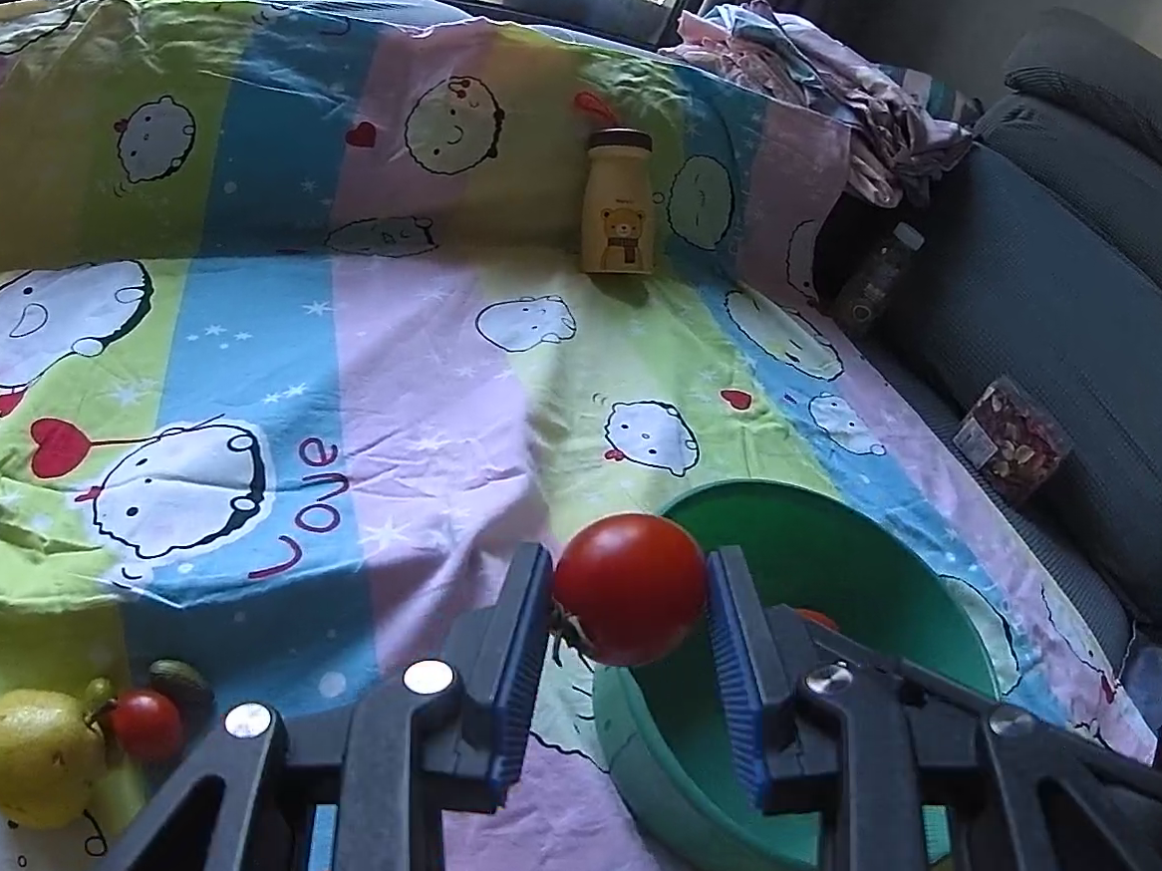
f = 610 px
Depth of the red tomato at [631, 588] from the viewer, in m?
approx. 0.112 m
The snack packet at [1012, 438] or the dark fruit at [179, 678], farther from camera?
the snack packet
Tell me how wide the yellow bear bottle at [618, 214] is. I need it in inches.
approx. 2.6 in
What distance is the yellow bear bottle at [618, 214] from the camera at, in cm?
approx. 52.8 cm
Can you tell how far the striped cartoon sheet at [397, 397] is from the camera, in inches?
approx. 13.9 in
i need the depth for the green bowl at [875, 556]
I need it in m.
approx. 0.311 m
